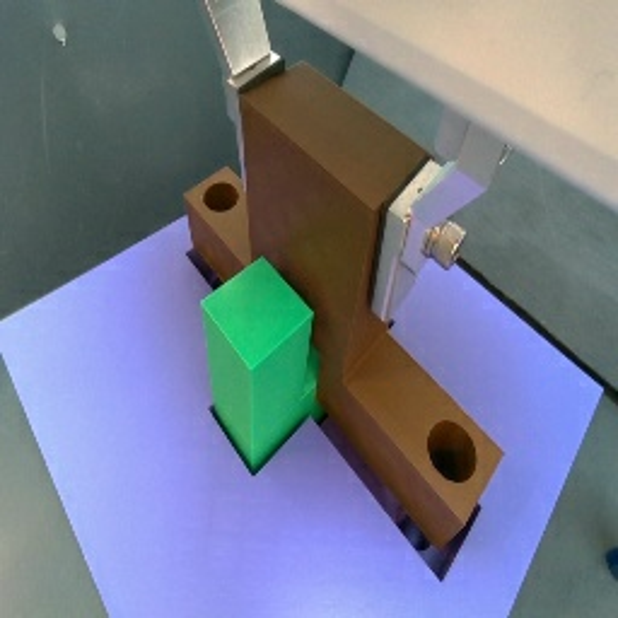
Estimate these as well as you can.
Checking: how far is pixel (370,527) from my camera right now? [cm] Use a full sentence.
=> Pixel (370,527) sits 15.6cm from the camera.
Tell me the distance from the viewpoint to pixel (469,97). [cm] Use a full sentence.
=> Pixel (469,97) appears at a camera distance of 7.0cm.
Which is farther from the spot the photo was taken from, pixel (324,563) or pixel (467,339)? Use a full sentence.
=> Between pixel (467,339) and pixel (324,563), the one that lies farther from the camera is pixel (467,339).
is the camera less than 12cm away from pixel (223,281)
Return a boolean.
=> false
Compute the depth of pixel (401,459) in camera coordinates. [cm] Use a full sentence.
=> Judging by eye, pixel (401,459) is 14.7cm from the camera.
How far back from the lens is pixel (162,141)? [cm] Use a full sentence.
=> The depth of pixel (162,141) is 29.5cm.
